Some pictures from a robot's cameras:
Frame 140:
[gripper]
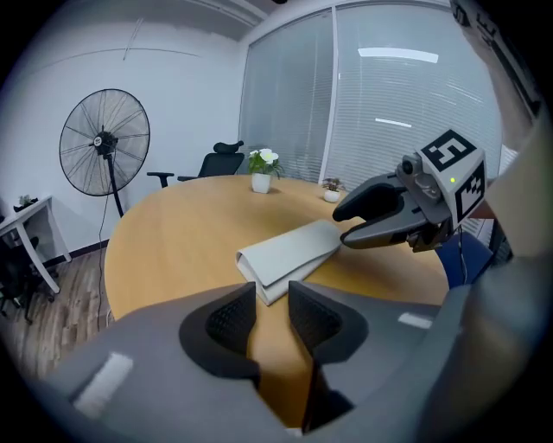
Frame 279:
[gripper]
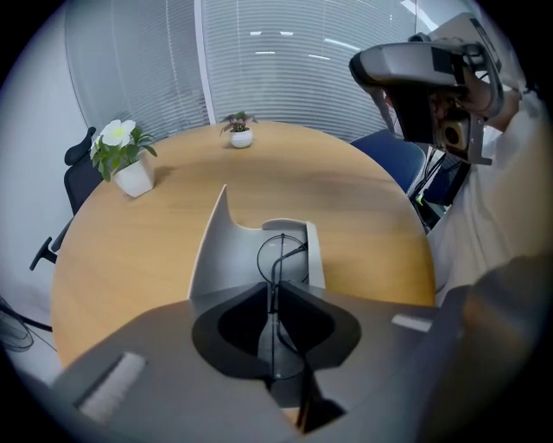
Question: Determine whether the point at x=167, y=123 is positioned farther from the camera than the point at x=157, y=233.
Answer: yes

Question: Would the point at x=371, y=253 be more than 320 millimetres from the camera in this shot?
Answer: no

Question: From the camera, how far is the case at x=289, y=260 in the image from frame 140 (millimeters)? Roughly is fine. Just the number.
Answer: 135

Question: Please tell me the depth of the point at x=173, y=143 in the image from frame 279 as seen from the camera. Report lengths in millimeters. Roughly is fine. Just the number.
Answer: 400

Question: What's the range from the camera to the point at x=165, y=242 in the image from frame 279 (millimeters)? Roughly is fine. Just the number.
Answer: 139

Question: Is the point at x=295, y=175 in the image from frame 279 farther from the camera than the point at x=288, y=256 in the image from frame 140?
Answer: yes

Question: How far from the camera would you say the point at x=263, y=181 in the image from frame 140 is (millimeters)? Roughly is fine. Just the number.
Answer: 433

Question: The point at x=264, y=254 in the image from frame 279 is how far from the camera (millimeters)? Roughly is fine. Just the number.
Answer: 135

